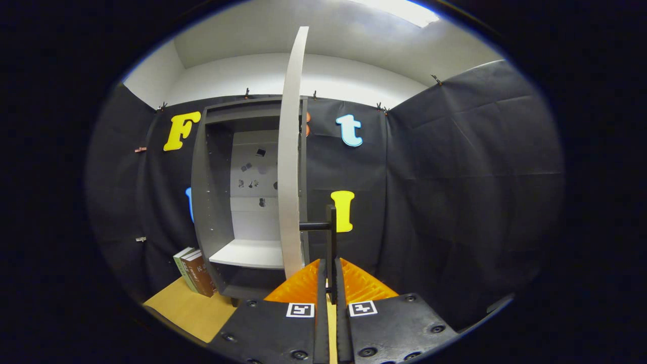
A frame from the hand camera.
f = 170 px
Quick one: depth of the tall grey cabinet near <217, 202>? I need it in millimetres. Tell me briefly. Answer: Its depth is about 527 millimetres.
Checking: how far is pixel <274, 216> from pixel <402, 172>? I need it in millimetres. Tell me briefly. Answer: Around 801 millimetres.
Depth estimate for the white shelf near <250, 253>, please. I need it in millimetres. Tell me briefly. Answer: 524 millimetres.
